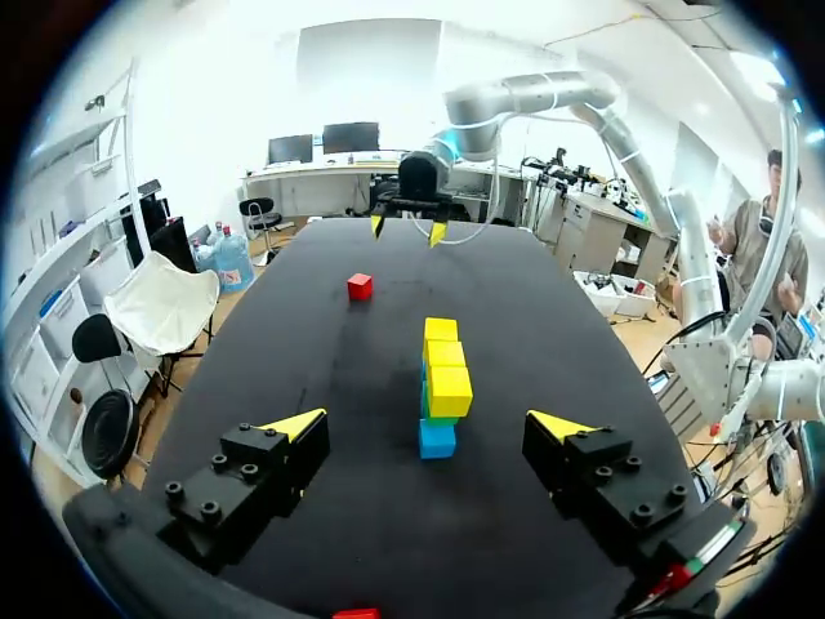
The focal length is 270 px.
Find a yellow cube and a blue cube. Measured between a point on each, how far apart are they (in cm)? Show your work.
Yellow cube: at (447, 383), depth ~ 20.6 cm
Blue cube: at (436, 439), depth ~ 22.6 cm
Gap across the image ~ 5.9 cm
Depth gap = 22.6 - 20.6 = 2.0 cm
Total distance = sqrt(gap across the image**2 + depth gap**2) = sqrt(5.9**2 + 2.0**2) = 6.2 cm
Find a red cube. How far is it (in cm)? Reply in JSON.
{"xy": [359, 284], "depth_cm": 42.1}
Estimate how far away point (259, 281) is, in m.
0.463
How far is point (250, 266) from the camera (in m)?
1.769
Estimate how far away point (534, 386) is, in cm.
31.9
